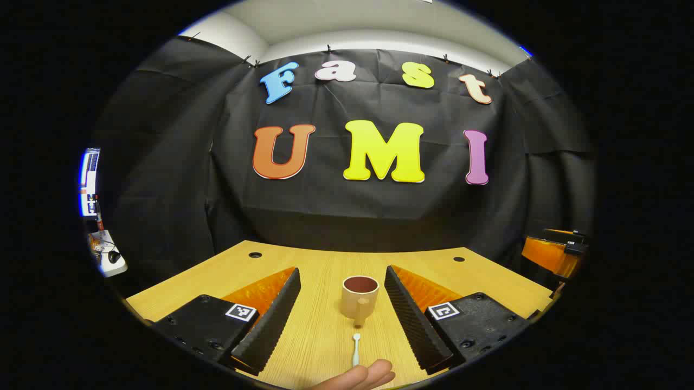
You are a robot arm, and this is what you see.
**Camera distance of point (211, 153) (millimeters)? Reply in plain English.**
Approximately 651 millimeters.

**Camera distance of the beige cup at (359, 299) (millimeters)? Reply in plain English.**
Approximately 266 millimeters.

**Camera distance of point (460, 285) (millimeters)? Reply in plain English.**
Approximately 370 millimeters.

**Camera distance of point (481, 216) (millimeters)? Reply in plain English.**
Approximately 649 millimeters.

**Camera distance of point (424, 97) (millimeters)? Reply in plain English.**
Approximately 703 millimeters.

